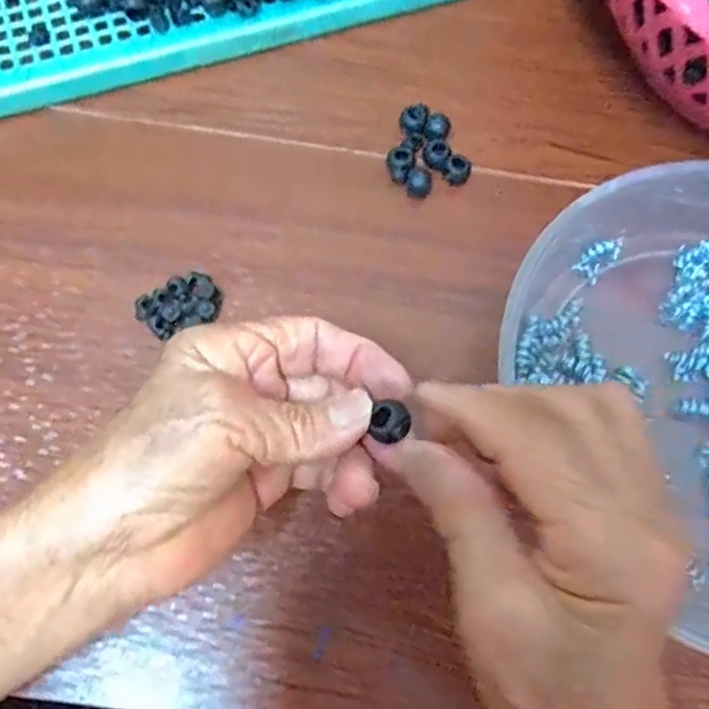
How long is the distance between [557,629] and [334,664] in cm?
14.9

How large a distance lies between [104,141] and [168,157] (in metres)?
0.04

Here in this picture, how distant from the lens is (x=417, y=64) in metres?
0.39

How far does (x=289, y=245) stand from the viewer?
0.35m

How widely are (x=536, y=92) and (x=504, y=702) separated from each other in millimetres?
335

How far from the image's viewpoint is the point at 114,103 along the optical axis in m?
0.36

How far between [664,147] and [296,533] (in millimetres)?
289

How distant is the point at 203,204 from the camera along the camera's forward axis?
13.71 inches

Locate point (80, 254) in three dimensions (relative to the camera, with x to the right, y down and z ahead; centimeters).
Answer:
(-14.3, -5.2, 33.5)

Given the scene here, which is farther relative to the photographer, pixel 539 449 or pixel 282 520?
pixel 282 520

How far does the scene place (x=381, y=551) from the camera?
294 millimetres

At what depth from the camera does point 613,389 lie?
0.21 meters

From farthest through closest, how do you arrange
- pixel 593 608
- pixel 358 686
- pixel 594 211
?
pixel 594 211
pixel 358 686
pixel 593 608

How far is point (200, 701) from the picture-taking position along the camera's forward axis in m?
0.28

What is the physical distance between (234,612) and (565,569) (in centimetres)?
17.5

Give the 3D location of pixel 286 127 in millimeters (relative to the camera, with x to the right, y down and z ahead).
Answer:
(-38, -128, 364)

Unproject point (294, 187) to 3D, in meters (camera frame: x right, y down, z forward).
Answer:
(-0.033, -0.093, 0.357)

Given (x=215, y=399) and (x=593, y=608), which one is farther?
(x=215, y=399)

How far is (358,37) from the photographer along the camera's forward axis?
0.39m

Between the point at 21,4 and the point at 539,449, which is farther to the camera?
the point at 21,4

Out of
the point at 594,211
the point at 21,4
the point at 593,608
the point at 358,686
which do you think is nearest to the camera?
the point at 593,608

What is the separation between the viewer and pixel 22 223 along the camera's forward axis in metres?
0.34

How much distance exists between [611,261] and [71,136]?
301 mm
